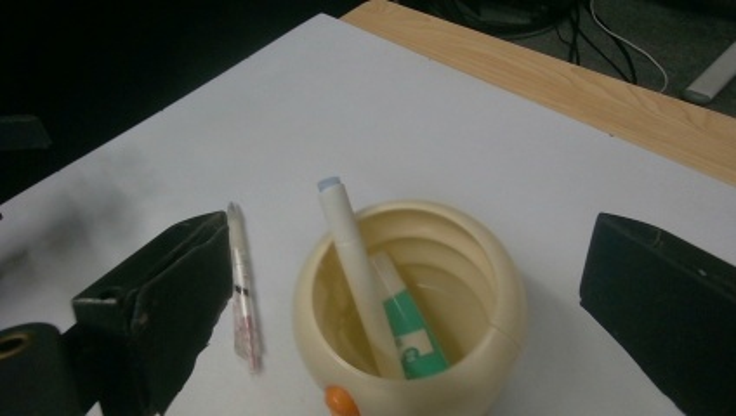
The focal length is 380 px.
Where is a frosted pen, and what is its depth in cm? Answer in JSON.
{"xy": [363, 285], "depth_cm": 17.4}
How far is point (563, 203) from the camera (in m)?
0.28
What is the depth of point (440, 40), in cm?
46.7
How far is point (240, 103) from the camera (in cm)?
43.0
